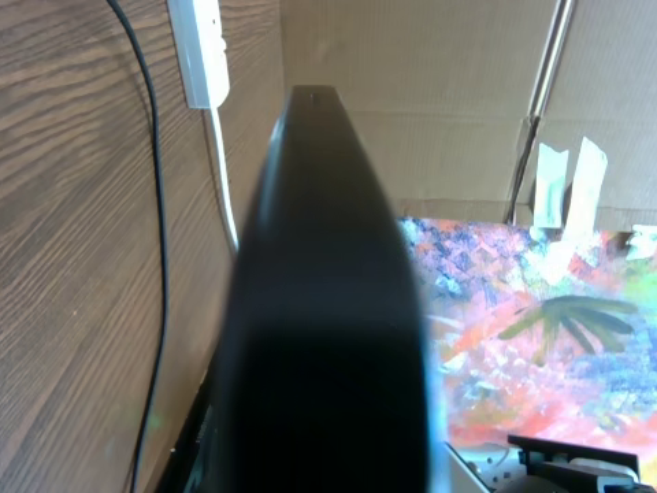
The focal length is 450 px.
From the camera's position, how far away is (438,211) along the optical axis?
2.992ft

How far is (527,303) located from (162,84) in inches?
36.30

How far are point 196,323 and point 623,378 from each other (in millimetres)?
1109

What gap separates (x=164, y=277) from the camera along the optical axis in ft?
1.278

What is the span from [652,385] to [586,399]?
0.149m

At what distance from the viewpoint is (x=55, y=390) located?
26.0cm

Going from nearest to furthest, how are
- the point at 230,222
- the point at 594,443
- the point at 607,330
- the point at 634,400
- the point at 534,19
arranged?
the point at 230,222 < the point at 534,19 < the point at 607,330 < the point at 634,400 < the point at 594,443

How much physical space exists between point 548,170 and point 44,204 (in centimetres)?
81.6

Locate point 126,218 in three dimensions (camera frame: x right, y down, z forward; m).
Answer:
(-0.149, -0.021, 0.322)

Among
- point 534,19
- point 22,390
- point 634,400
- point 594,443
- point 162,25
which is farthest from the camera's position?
point 594,443

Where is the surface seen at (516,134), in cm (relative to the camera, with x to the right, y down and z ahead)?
(33.0, -19.6, 79.3)

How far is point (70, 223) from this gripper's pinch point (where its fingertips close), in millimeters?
231

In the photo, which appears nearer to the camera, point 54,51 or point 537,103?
point 54,51

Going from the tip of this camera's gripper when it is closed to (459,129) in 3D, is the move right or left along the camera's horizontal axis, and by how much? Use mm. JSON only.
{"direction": "right", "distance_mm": 237}

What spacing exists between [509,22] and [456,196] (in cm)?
31.5

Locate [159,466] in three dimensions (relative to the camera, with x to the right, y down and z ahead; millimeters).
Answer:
(-23, 30, 60)

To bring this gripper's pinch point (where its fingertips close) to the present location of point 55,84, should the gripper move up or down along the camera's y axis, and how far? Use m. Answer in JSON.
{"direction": "up", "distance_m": 0.125}

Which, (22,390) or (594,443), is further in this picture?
(594,443)

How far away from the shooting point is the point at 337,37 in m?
0.740

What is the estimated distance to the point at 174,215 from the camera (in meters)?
0.399

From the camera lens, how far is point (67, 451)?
27.6cm

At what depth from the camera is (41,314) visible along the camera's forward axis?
24.5 centimetres

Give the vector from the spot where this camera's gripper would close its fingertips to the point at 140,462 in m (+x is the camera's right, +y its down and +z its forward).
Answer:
(-0.154, 0.148, 0.271)

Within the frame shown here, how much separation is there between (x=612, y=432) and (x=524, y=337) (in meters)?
0.446

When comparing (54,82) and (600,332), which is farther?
(600,332)

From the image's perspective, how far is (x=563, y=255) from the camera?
93.2cm

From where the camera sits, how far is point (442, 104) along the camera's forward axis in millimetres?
780
